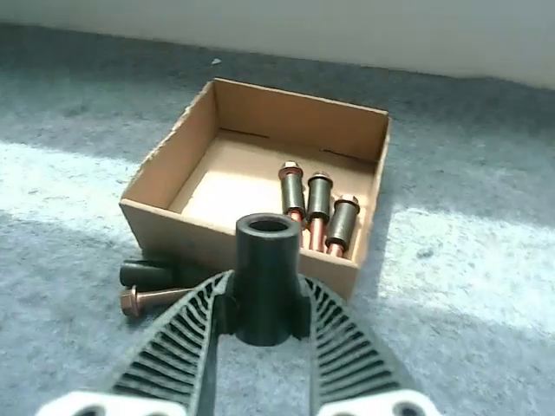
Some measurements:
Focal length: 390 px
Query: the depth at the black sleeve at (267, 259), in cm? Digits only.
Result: 9.8
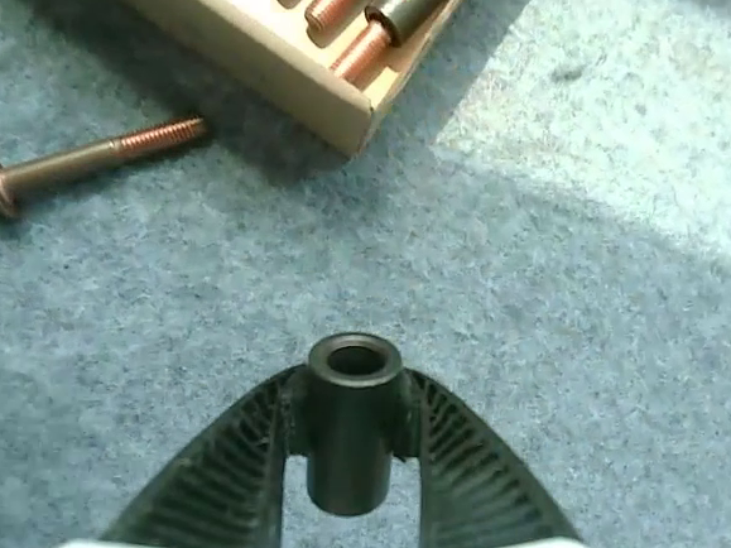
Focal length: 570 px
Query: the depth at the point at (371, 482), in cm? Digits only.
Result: 11.5
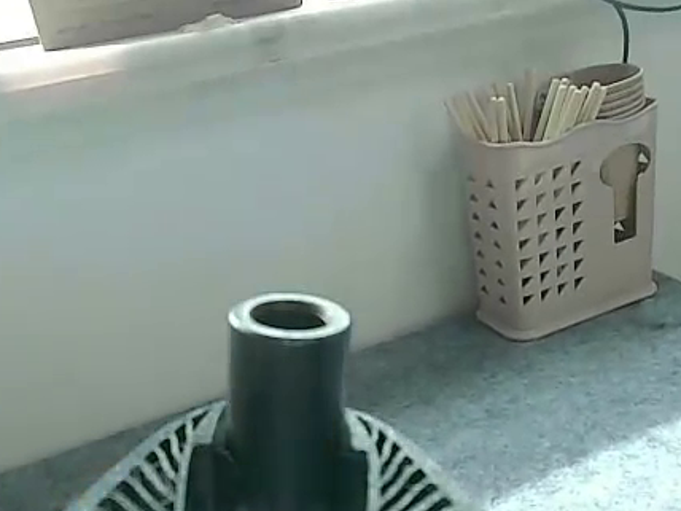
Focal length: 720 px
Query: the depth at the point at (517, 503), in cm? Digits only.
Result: 40.4
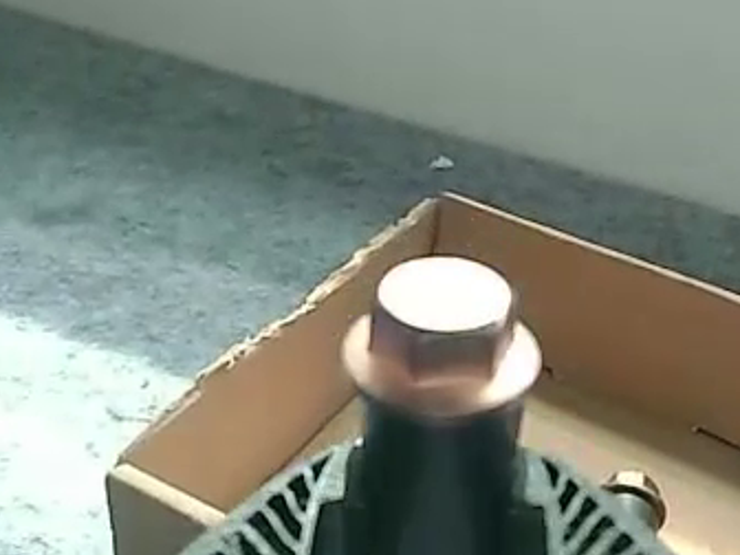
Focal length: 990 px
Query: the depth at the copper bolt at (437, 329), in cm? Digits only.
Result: 9.8
